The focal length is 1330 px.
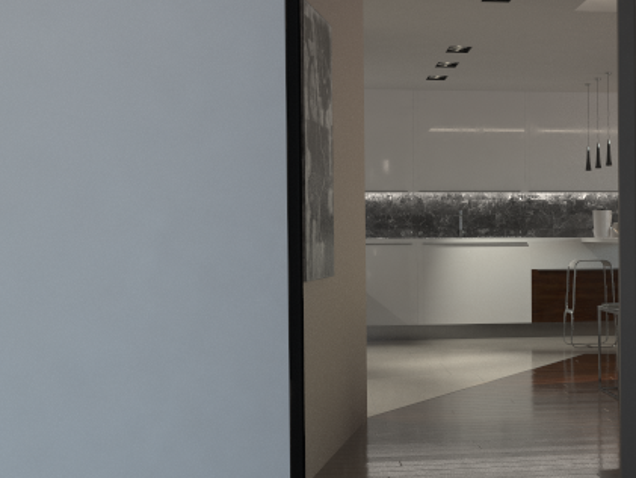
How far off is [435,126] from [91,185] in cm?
1081

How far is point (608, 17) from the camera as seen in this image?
8775mm

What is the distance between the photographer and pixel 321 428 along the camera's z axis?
6077mm

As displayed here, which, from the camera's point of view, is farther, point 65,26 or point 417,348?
point 417,348

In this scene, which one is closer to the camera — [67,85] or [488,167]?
[67,85]

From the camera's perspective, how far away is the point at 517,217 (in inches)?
545

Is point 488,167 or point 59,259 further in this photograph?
point 488,167

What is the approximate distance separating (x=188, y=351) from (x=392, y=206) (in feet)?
36.2

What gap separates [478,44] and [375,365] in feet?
8.76

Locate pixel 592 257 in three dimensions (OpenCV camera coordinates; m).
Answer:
(2.74, 0.19, 13.15)

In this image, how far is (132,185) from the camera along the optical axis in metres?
2.86

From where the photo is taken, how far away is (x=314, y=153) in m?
5.81

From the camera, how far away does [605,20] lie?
890 centimetres

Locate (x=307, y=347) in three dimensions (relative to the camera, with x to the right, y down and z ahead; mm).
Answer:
(-39, 459, 5748)

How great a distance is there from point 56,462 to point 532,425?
4637 millimetres

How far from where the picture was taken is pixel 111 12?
9.40 feet

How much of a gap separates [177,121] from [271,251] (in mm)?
329

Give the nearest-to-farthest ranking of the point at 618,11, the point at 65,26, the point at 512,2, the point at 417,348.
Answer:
the point at 65,26 → the point at 618,11 → the point at 512,2 → the point at 417,348

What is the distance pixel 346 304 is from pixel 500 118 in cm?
698

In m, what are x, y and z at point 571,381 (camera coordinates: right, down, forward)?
(1.76, 1.00, 9.19)

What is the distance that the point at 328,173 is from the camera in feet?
20.2

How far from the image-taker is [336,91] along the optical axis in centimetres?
663

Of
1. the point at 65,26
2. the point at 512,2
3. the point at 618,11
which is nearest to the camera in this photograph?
the point at 65,26
